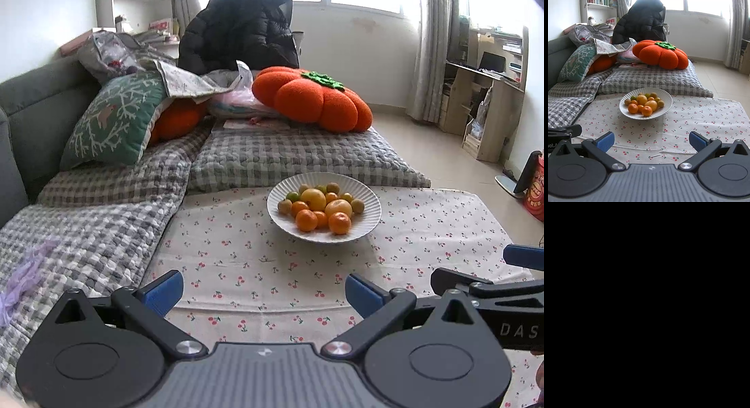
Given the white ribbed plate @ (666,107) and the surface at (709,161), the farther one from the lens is the white ribbed plate @ (666,107).
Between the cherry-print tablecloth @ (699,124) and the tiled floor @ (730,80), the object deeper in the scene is the tiled floor.
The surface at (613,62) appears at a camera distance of 0.802 meters.
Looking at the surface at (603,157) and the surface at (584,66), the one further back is the surface at (584,66).
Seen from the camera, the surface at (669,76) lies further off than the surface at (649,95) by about 0.086 meters.
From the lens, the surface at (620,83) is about 0.589 meters away.
